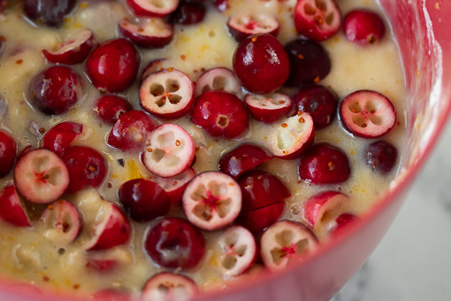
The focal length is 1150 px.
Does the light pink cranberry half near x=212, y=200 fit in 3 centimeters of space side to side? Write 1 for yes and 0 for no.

1

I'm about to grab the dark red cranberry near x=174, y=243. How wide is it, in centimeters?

Roughly 1.5 centimeters.

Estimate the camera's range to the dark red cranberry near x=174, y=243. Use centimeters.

Around 29.6 centimeters.

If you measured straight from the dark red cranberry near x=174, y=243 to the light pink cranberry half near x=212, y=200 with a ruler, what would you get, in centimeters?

Just about 1.6 centimeters.

